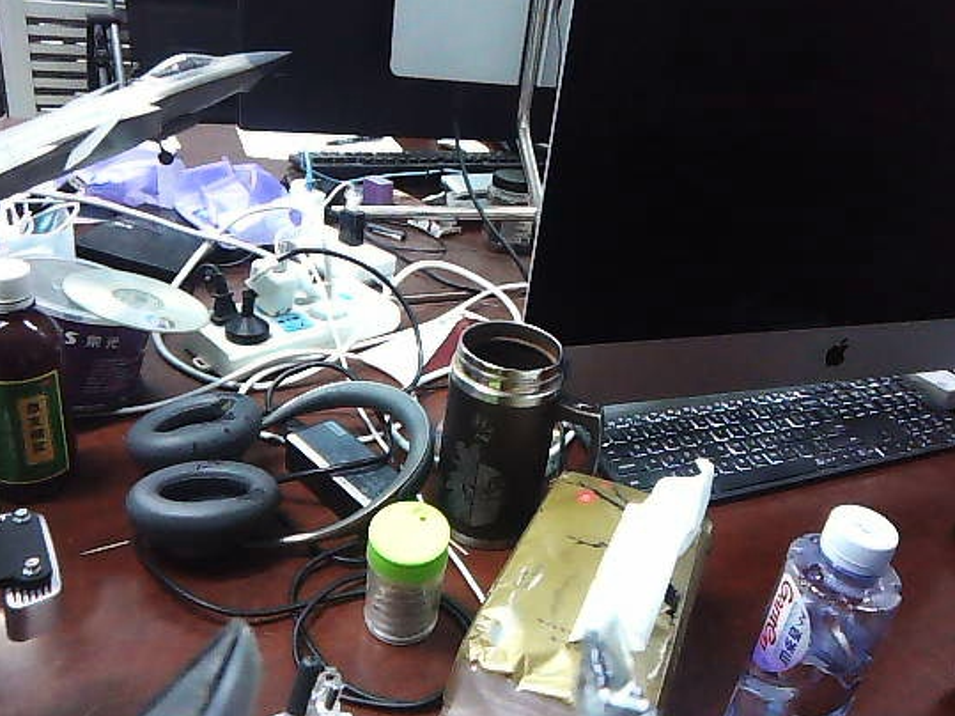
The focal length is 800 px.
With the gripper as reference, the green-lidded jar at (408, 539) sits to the left.
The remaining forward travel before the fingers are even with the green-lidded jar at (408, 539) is 11 inches.
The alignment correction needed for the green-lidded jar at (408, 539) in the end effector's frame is 2 inches left and 11 inches down.
